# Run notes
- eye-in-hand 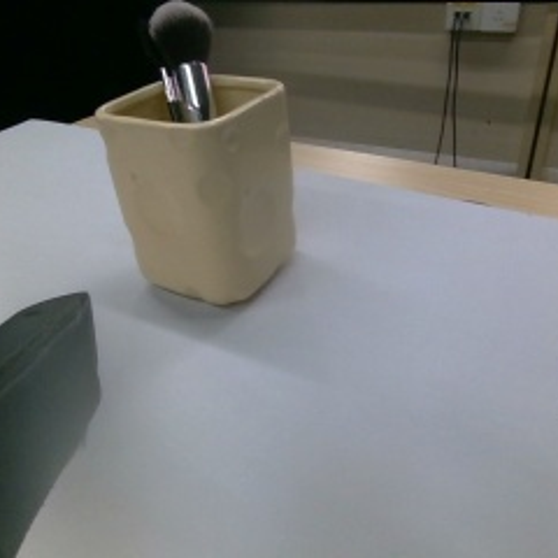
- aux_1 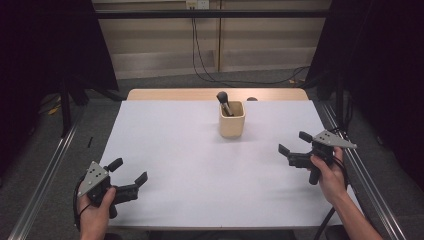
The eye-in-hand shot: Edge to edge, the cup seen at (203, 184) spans 9.4 centimetres.
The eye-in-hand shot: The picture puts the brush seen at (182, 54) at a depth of 28.2 centimetres.
